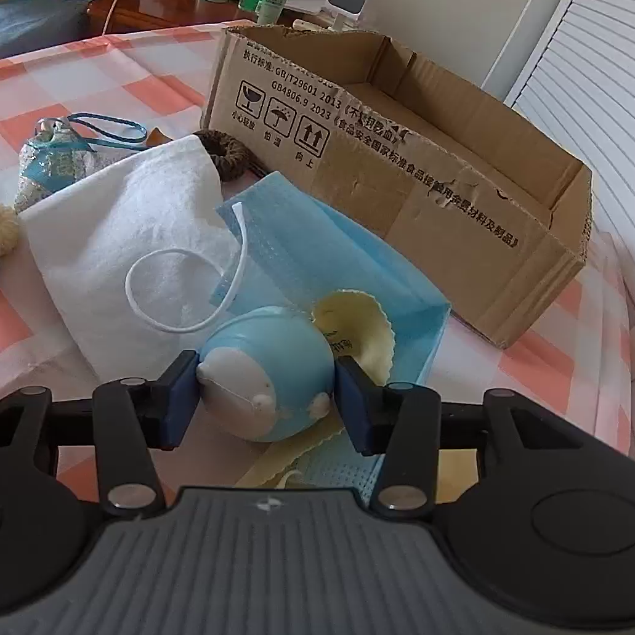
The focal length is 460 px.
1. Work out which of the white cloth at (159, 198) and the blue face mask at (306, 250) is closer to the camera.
The blue face mask
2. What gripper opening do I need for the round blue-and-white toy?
4.0 centimeters
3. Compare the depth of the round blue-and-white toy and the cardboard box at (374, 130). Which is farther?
The cardboard box
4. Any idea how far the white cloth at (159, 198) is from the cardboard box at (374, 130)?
11.8 centimeters
